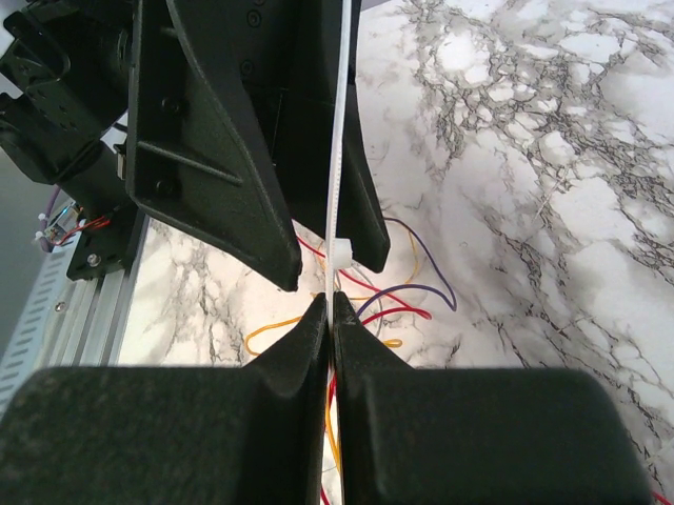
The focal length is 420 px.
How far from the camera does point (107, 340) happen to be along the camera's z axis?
33.6cm

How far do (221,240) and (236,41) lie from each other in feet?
0.256

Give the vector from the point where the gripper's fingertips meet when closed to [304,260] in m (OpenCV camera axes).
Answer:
(-0.021, -0.014, 0.175)

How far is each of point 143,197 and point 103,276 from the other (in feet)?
0.947

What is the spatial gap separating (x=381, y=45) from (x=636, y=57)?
265 mm

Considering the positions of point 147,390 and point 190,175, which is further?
point 190,175

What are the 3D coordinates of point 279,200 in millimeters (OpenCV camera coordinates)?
(-17, -16, 120)

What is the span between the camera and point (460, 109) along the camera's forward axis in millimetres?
380

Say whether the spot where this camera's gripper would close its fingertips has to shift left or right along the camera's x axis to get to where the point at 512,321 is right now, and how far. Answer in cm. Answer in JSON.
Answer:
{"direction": "right", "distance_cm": 10.9}

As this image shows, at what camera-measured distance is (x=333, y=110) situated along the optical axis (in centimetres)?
15.0

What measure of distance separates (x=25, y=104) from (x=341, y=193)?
32.4 centimetres

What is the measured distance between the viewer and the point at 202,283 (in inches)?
13.42

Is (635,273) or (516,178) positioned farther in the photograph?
(516,178)

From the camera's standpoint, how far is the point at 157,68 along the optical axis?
134 mm

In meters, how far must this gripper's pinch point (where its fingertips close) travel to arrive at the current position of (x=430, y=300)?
0.139

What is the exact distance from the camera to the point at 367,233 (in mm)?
145

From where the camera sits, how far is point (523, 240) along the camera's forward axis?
277 mm

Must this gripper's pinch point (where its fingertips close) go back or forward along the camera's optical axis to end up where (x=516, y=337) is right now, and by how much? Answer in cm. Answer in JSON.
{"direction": "forward", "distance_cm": 9.1}

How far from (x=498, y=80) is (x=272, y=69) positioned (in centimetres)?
30.0

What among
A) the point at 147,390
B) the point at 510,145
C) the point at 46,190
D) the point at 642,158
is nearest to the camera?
the point at 147,390

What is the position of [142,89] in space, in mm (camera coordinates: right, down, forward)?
(-65, -54, 135)

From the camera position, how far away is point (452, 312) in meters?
0.261

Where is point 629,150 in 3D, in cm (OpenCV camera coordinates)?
(21.0, -7.5, 29.7)

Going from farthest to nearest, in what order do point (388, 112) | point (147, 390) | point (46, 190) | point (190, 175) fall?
point (46, 190)
point (388, 112)
point (190, 175)
point (147, 390)

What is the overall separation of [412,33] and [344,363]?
1.672 feet

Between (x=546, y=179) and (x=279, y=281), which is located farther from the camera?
(x=546, y=179)

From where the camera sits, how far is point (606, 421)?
31 mm
